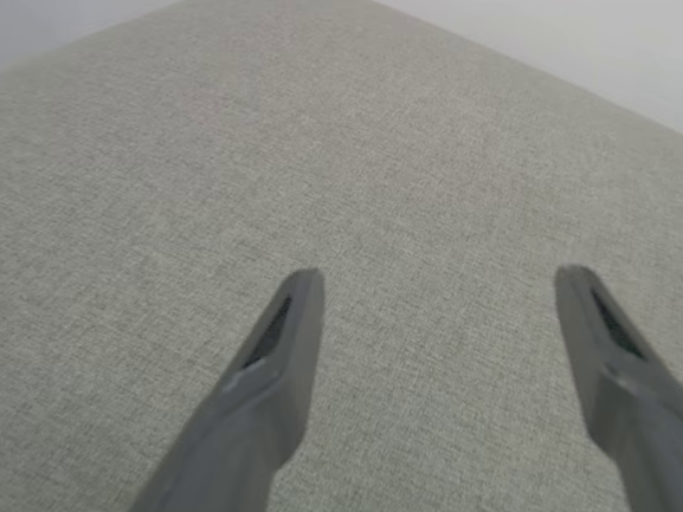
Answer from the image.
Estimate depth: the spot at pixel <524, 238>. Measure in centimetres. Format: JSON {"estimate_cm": 27.9}
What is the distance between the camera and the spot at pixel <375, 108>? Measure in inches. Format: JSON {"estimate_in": 13.6}
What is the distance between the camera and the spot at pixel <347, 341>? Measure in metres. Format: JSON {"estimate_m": 0.227}
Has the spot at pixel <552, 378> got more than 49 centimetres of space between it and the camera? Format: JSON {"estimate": false}
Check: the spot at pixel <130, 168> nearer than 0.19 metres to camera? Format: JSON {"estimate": false}
